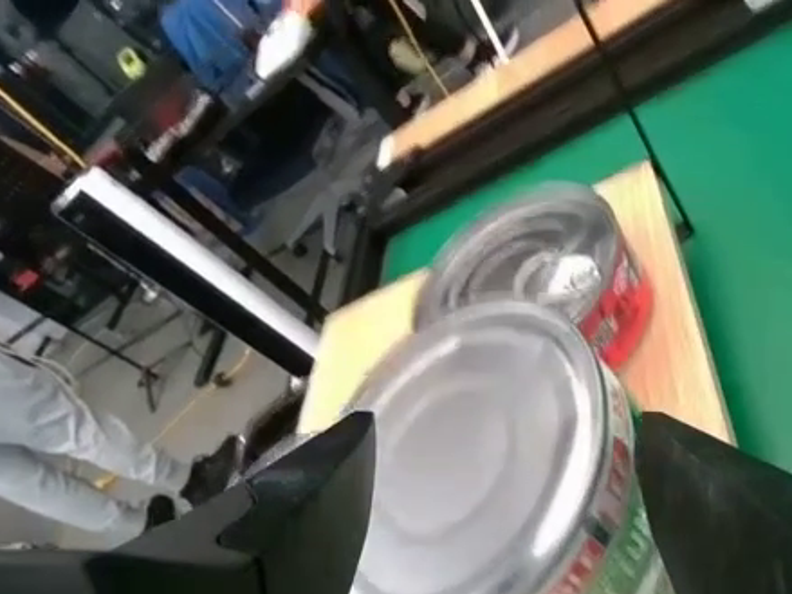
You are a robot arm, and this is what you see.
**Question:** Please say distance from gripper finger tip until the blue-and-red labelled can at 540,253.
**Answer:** 113 mm

